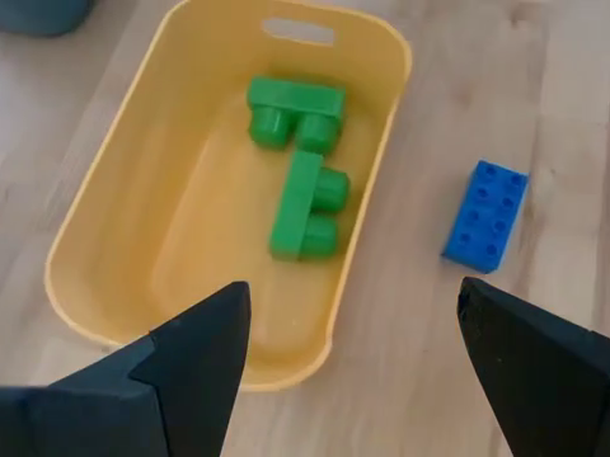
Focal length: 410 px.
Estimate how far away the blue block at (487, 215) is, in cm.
26.3
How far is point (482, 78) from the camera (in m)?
0.303
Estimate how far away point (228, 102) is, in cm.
29.7
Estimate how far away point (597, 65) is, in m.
0.299
